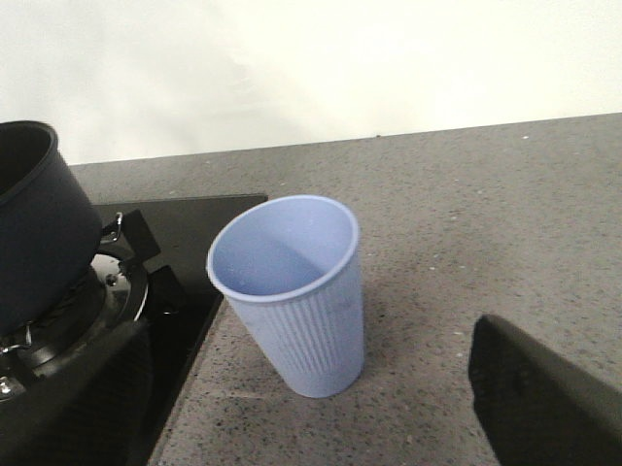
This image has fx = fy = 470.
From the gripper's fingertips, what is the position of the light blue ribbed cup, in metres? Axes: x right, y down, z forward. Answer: (-0.020, -0.007, 0.181)
